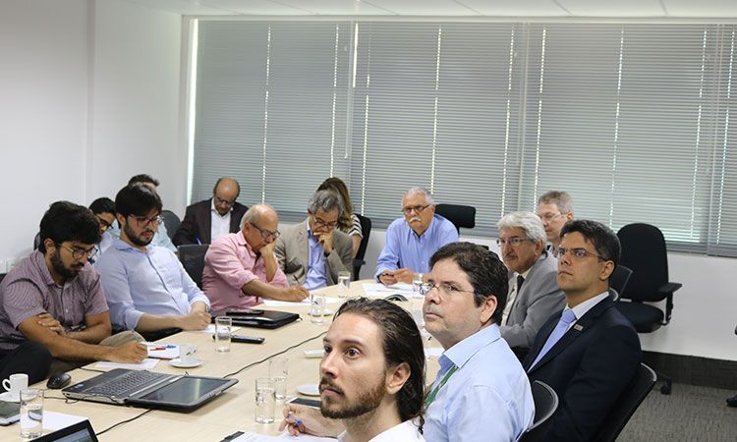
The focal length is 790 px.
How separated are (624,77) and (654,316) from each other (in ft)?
7.02

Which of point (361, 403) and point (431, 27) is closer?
point (361, 403)

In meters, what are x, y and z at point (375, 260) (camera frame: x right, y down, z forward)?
(0.07, 0.38, 7.65)

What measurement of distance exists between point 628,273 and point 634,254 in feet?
3.65

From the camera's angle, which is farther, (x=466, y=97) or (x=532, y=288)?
(x=466, y=97)

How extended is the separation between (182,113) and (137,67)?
0.85 meters

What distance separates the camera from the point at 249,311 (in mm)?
4402

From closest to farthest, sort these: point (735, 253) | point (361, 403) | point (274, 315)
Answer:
1. point (361, 403)
2. point (274, 315)
3. point (735, 253)

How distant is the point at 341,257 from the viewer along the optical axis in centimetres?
611

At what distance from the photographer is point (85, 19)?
6.77m

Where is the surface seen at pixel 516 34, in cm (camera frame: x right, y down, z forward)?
(134, -169, 718)

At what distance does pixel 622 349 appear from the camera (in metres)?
2.88

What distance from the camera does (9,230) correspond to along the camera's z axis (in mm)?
6145

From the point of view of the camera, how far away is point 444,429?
2.27 meters

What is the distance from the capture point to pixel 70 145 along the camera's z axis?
22.2 ft

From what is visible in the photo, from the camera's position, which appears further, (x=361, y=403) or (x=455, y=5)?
(x=455, y=5)

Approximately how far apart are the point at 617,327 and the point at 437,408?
0.96 metres

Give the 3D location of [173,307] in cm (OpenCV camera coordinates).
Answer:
(-111, 50, 452)

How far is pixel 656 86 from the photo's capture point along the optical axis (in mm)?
6840

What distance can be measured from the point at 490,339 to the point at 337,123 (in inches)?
219

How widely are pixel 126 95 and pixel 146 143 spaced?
0.56m

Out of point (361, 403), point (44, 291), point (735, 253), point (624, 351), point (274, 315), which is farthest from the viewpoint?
point (735, 253)

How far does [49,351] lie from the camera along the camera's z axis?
3.37 m
